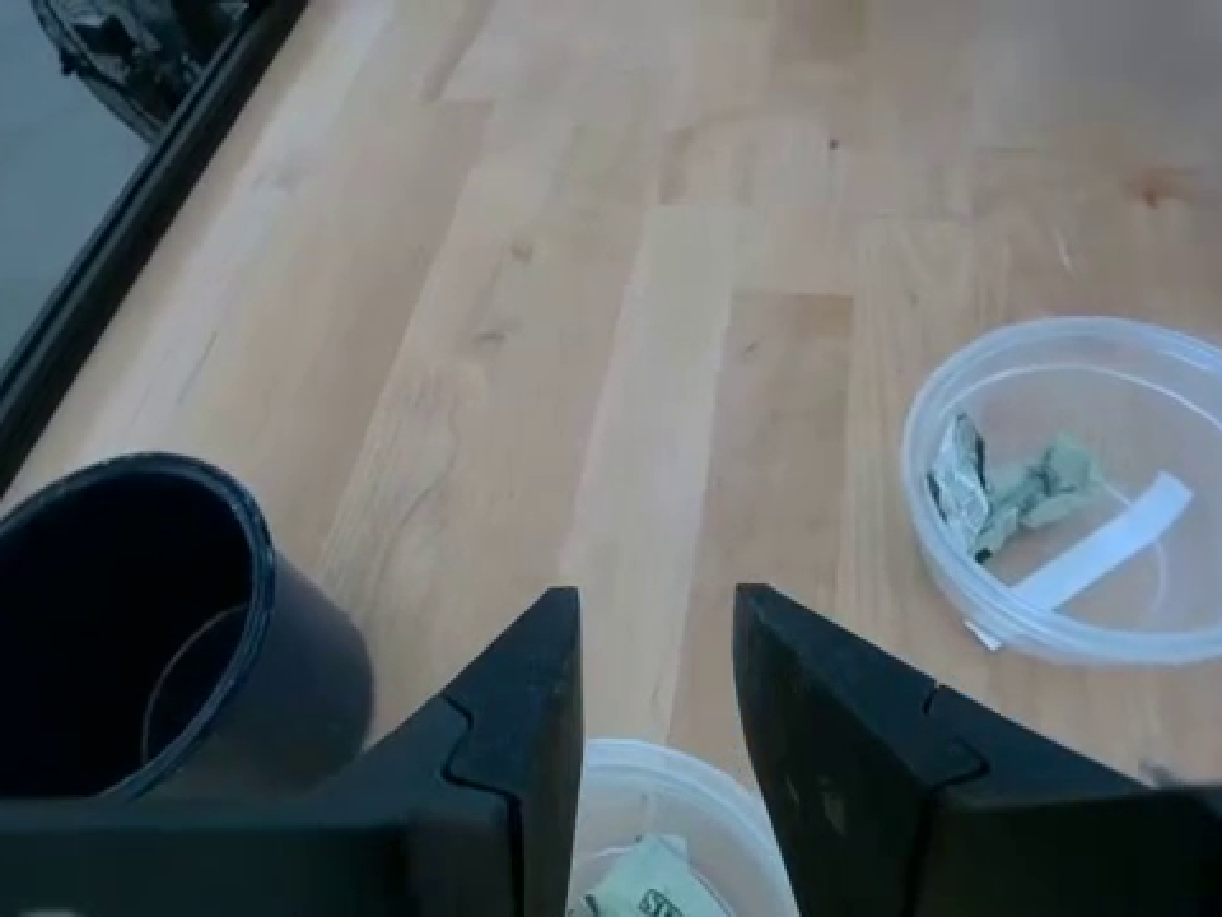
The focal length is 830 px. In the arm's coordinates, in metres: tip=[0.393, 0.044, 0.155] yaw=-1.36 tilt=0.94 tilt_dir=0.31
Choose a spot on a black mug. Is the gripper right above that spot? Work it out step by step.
Black mug: pixel (141, 663)
Where the gripper would land: (683, 801)
Gap right in the picture ≈ -0.183 m
Gap up in the picture ≈ 0.056 m
Picture right, in the arm's axes = (cos(yaw), sin(yaw)) = (cos(-1.36), sin(-1.36)) = (0.209, -0.978)
Picture up, in the arm's axes = (-sin(yaw), cos(yaw)) = (0.978, 0.209)
Move = gap right × picture right + gap up × picture up = -0.183 × (0.209, -0.978) + 0.056 × (0.978, 0.209) = (0.017, 0.191) m
Goal = tip + move = (0.393, 0.044) + (0.017, 0.191) = (0.410, 0.235) m
Length of the move = √(0.017² + 0.191²) = 0.192 m
Lined up (within 0.02 m)? 0.192 ≥ 0.02, so no
